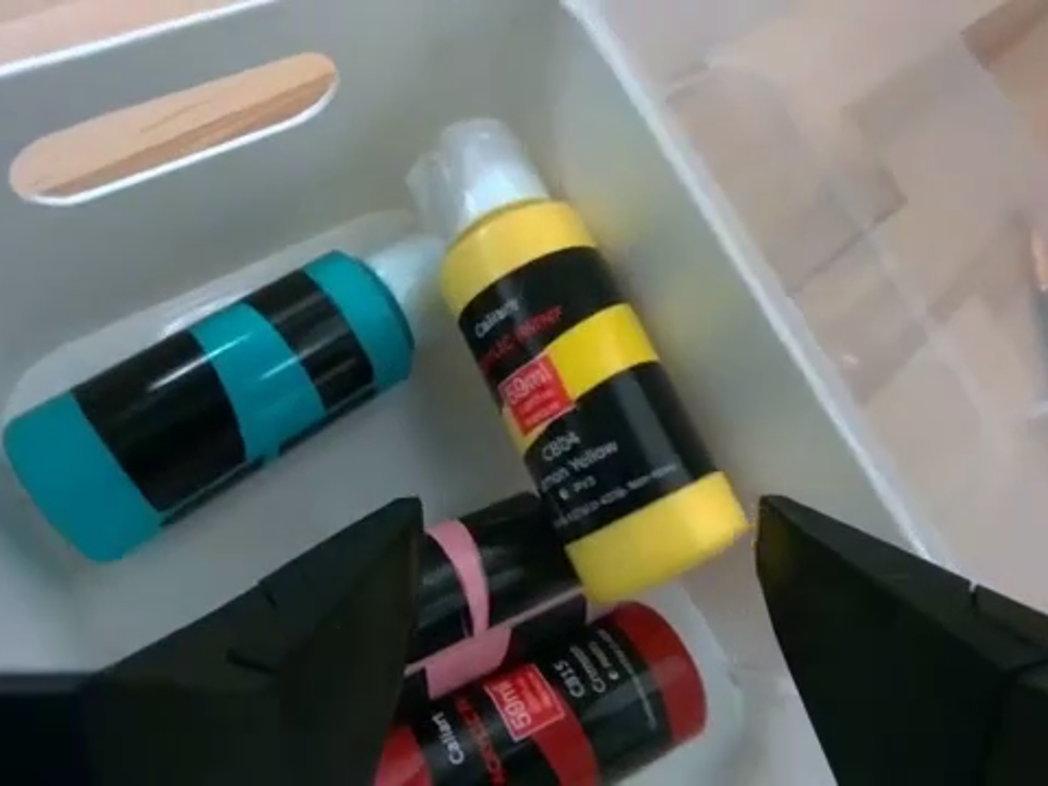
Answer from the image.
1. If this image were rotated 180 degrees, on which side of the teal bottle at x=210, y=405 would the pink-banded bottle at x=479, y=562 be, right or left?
left
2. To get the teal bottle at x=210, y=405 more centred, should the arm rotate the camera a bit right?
no
